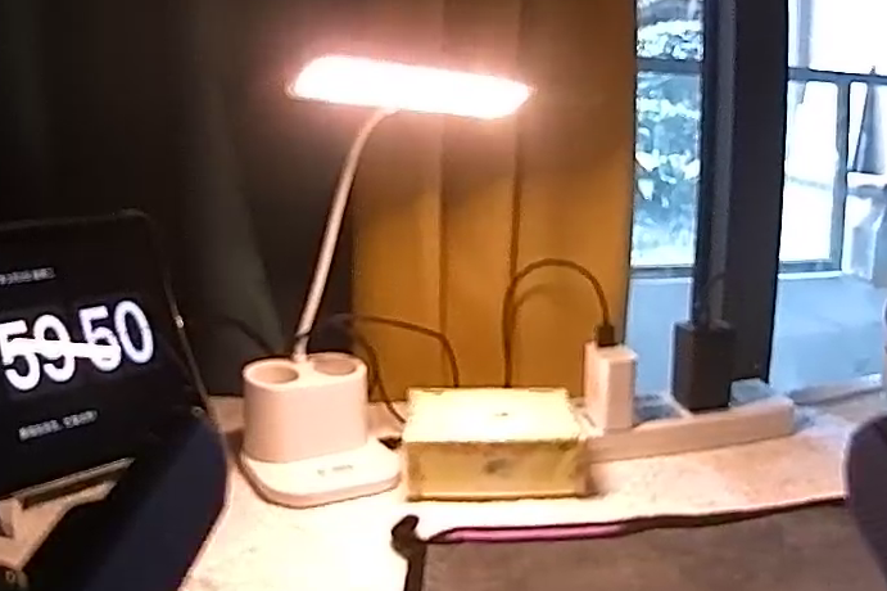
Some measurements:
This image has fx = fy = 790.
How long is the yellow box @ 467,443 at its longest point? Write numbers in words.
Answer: Twelve centimetres
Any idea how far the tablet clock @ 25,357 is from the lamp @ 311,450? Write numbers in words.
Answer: Twenty-one centimetres
